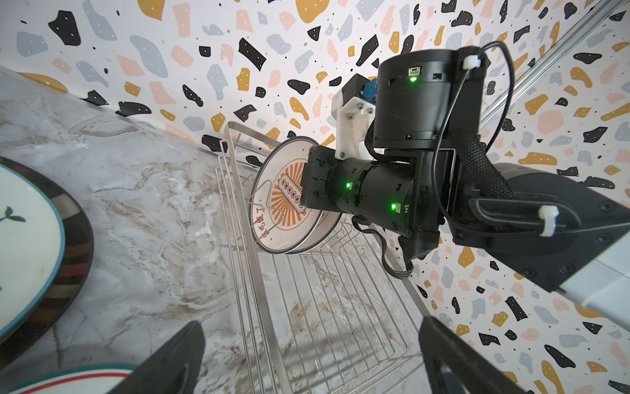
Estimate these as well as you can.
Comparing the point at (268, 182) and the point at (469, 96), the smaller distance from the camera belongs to the point at (469, 96).
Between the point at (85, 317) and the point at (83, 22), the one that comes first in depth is the point at (85, 317).
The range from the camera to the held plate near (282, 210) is 13.7 inches.
